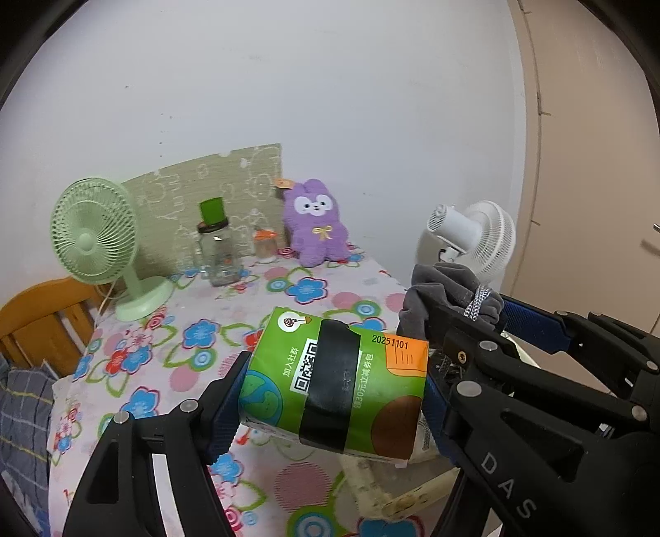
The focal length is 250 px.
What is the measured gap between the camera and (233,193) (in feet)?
1.895

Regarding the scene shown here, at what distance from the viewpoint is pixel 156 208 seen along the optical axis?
0.512m

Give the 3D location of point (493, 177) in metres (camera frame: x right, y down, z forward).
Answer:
(0.670, -0.464, 0.833)

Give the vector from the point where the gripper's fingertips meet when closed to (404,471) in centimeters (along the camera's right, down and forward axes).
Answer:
(6.8, 13.6, 5.5)

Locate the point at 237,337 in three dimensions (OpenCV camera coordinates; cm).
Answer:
(-15.8, 8.1, 39.4)

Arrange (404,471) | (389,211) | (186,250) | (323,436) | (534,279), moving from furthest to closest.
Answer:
(534,279), (389,211), (186,250), (404,471), (323,436)

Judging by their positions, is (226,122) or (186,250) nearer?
(226,122)

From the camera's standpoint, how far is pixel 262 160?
562 mm

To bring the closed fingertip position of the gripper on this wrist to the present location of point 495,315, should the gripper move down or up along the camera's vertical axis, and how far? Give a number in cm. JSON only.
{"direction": "up", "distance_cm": 2.1}

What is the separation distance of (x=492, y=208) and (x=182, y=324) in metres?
0.869

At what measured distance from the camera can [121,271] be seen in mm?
378

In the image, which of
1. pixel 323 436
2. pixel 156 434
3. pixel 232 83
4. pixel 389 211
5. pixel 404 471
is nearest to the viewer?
pixel 156 434

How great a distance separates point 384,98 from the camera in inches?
22.19

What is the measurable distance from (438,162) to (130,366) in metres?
0.992

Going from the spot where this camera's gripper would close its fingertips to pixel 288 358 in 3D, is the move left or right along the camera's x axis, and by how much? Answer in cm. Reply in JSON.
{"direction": "left", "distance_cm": 1.8}

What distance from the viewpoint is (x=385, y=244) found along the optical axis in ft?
2.678

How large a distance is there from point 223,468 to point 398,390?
0.803 feet

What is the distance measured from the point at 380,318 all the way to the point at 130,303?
0.553 meters

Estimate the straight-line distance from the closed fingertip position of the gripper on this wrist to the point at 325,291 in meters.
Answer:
0.366

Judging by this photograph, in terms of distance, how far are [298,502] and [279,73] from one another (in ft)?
2.606

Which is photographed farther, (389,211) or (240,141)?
(389,211)

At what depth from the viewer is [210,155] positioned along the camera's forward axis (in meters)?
0.506

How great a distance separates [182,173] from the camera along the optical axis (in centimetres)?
49.9

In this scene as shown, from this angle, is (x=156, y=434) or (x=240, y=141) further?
(x=240, y=141)

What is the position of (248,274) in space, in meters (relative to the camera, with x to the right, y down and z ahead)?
(-0.197, -0.034, 0.572)

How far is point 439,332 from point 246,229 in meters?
0.618

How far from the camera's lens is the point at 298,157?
590mm
